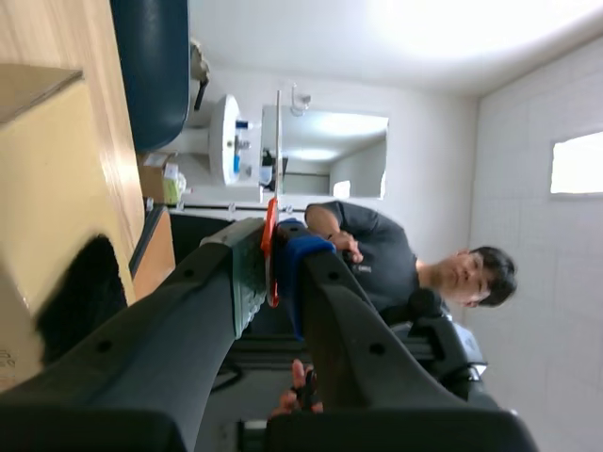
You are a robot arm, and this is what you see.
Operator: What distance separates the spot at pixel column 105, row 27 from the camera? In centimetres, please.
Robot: 43.7 centimetres
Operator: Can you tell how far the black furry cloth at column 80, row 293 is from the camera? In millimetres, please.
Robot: 200 millimetres
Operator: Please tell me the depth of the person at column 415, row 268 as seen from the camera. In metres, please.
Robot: 1.215 metres
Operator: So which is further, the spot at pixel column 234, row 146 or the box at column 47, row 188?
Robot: the spot at pixel column 234, row 146
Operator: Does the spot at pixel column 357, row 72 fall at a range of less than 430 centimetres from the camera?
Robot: yes
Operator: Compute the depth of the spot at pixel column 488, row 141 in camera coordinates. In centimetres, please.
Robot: 270.2 centimetres
